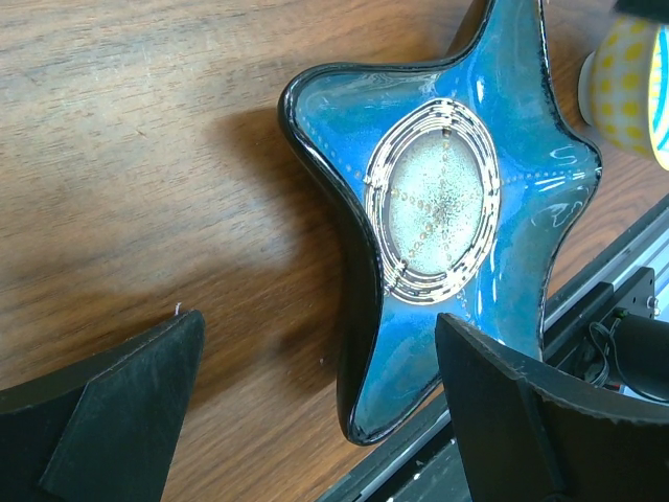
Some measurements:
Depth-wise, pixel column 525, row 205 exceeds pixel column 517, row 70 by 2 inches.
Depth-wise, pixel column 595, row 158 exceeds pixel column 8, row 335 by 5 inches.
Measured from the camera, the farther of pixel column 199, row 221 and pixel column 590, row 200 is pixel column 590, row 200.
